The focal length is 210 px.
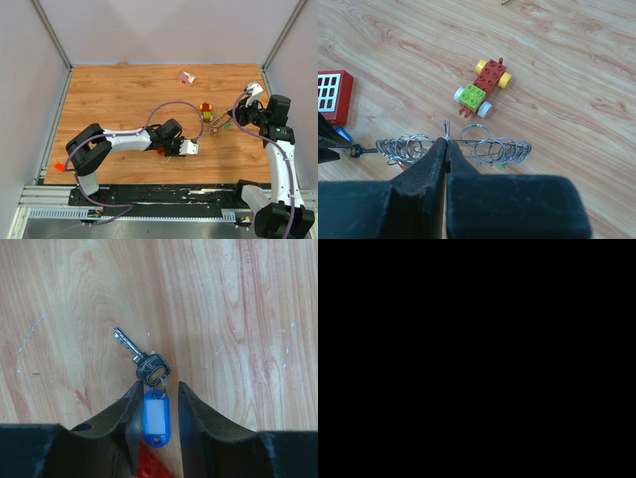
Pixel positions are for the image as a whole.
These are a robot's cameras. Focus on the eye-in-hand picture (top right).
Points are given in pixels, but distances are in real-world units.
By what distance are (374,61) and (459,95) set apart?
7.89 inches

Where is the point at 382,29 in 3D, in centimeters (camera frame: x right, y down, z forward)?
(-20.0, -18.9, 42.9)

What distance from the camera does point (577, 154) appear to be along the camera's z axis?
0.357 meters

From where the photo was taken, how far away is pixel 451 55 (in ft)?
1.342

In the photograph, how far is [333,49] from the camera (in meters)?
0.419

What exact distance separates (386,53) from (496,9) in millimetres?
240

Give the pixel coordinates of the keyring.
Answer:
(485,144)

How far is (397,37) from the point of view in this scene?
0.423 metres

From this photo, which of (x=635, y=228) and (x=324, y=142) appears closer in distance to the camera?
(x=324, y=142)

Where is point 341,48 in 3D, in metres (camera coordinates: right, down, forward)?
(-0.285, -0.149, 0.419)

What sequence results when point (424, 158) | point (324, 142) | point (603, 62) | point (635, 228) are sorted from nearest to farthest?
point (424, 158) → point (324, 142) → point (635, 228) → point (603, 62)

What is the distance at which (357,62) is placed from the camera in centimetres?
40.9

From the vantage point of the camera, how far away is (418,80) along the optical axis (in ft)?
1.298

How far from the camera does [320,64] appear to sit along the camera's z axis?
410 mm

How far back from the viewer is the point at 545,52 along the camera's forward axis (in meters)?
0.406

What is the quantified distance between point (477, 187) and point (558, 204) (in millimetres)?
12

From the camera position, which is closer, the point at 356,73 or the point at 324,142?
the point at 324,142

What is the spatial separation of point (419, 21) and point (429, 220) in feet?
1.472

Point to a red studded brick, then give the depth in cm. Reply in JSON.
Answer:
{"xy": [329, 97], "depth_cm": 35.4}
